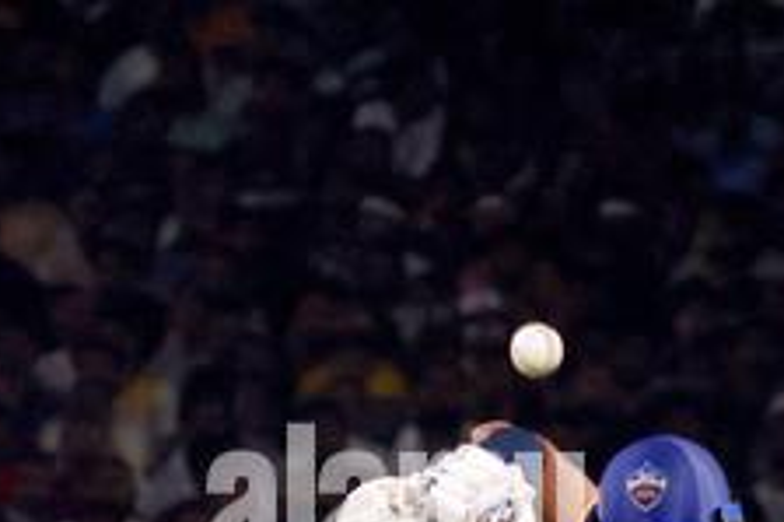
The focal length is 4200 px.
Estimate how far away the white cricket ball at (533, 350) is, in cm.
939.8
